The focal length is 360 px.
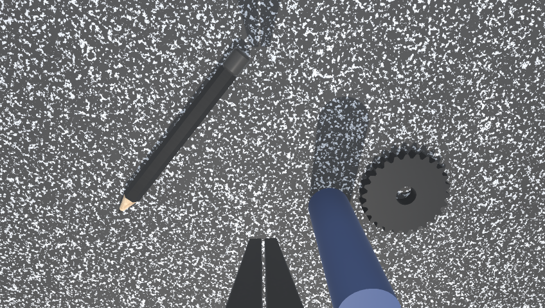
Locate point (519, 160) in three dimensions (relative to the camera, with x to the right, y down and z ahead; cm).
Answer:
(13.8, 0.3, 20.2)

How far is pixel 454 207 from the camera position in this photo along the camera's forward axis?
211 mm

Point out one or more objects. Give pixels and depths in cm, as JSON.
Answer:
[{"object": "gear", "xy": [398, 178], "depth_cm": 19.6}, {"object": "pencil", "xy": [185, 127], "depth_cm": 18.1}, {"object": "cylinder", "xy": [348, 255], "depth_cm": 14.6}]

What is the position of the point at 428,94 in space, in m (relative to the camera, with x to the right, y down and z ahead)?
(0.081, -0.031, 0.188)

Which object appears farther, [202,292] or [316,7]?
[202,292]

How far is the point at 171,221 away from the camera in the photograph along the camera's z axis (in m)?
0.21

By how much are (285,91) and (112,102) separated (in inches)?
3.47

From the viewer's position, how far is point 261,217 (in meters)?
0.21

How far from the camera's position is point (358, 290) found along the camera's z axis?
0.416ft

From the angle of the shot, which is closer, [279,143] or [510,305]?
[279,143]

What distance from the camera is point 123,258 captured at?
0.22 metres

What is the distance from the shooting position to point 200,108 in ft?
0.58

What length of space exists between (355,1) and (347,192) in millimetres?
101

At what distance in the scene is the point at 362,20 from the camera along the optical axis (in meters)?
0.17

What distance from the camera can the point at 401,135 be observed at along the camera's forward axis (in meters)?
0.20

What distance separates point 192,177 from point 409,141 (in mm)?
120

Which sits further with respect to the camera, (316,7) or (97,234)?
(97,234)

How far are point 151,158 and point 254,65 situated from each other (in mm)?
72
